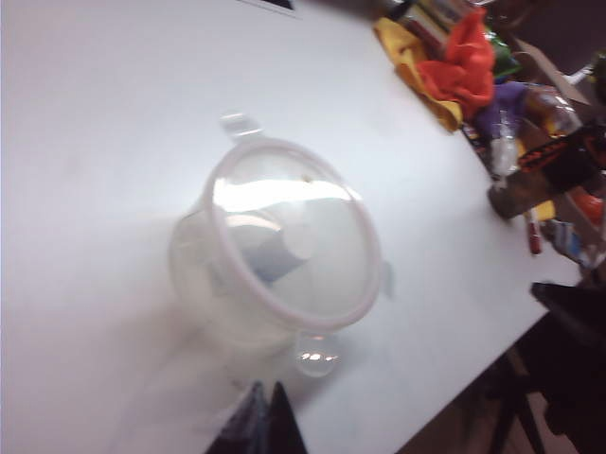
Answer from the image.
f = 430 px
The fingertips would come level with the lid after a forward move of 9 inches.
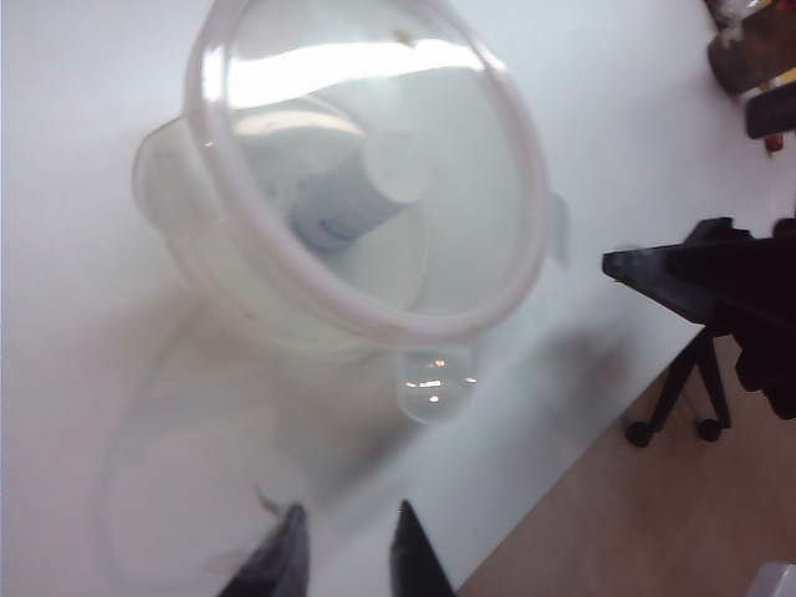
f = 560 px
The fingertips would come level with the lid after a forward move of 6 inches.
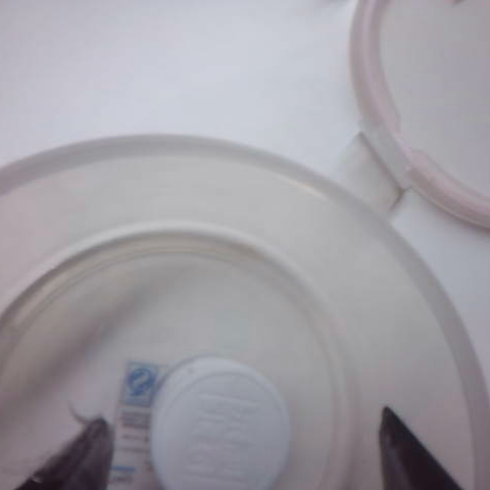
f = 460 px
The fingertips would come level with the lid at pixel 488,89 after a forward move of 7 inches.
